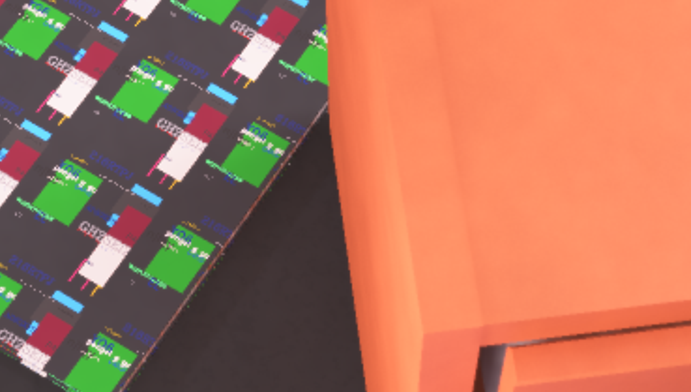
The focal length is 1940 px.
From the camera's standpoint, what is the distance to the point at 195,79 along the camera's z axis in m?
0.939

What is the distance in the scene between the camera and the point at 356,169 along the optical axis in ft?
2.469

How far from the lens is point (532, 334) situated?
0.538 m

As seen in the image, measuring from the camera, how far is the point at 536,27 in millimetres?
565

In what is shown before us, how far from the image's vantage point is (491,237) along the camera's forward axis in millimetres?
537

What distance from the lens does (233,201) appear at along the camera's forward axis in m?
0.912

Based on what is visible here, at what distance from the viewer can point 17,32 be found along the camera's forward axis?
3.118ft

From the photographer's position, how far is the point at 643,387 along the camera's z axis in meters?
0.555

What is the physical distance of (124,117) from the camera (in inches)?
36.66
